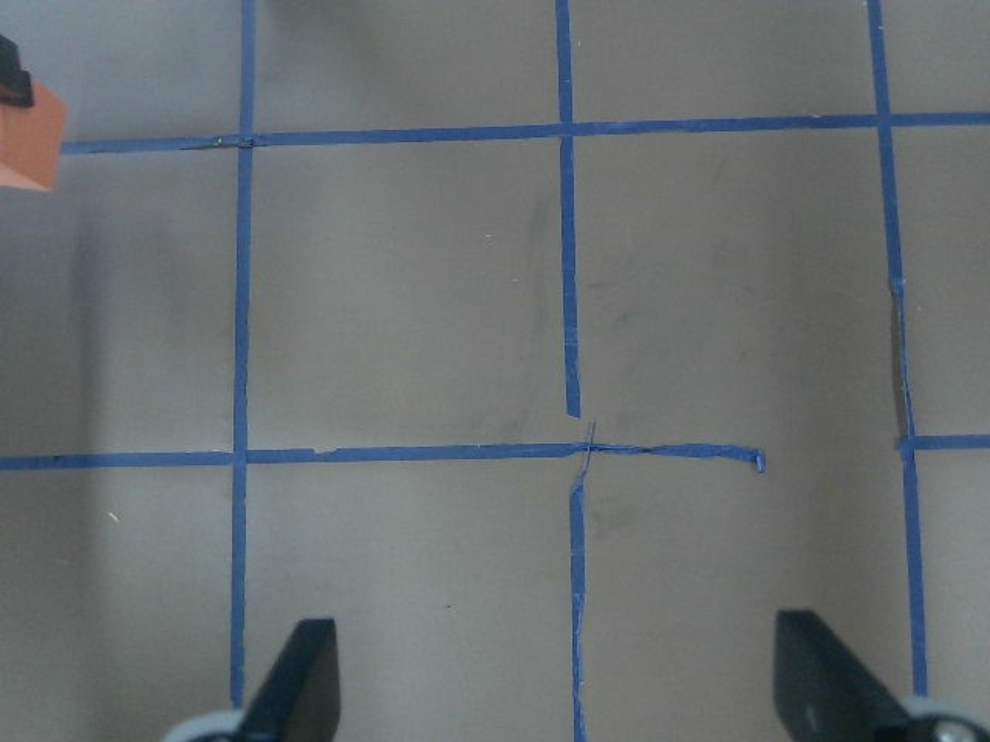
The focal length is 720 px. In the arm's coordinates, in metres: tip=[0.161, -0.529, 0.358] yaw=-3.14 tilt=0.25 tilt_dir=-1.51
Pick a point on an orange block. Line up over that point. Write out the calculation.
Orange block: at (33, 130)
Spot straight below the gripper: (529, 525)
Gap right in the picture ≈ -0.289 m
Gap up in the picture ≈ 0.242 m
Picture right, in the arm's axes = (cos(yaw), sin(yaw)) = (cos(-3.14), sin(-3.14)) = (-1.000, -0.002)
Picture up, in the arm's axes = (-sin(yaw), cos(yaw)) = (0.002, -1.000)
Move = gap right × picture right + gap up × picture up = -0.289 × (-1.000, -0.002) + 0.242 × (0.002, -1.000) = (0.289, -0.241) m
Target = tip + move = (0.161, -0.529) + (0.289, -0.241) = (0.450, -0.770) m
Length of the move = √(0.289² + (-0.241)²) = 0.376 m
Lined up already (within 0.02 m)? 0.376 ≥ 0.02, so no
